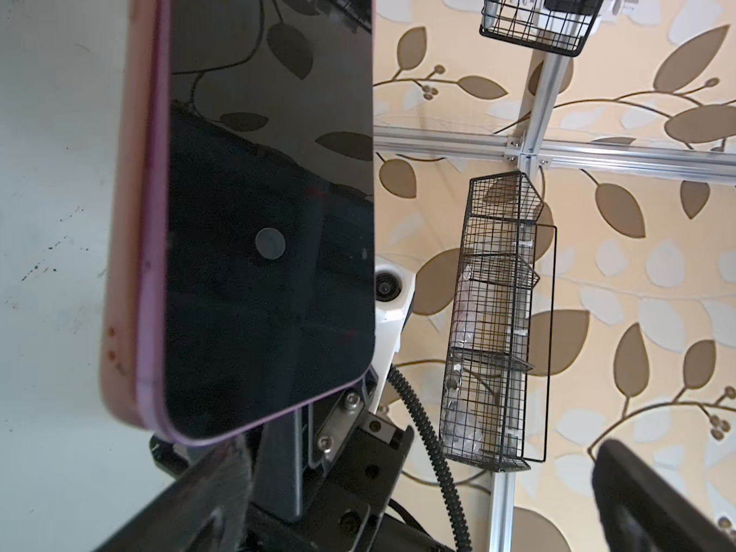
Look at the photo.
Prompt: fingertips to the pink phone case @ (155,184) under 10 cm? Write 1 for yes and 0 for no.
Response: 1

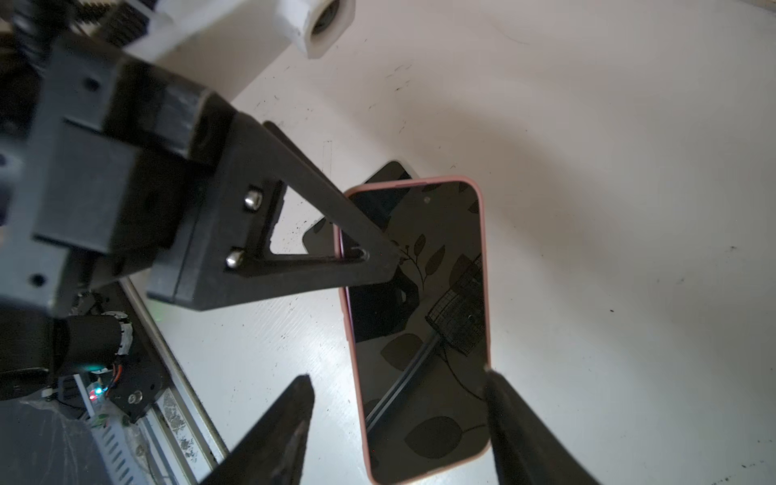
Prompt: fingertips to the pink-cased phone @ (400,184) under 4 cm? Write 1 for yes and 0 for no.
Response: 0

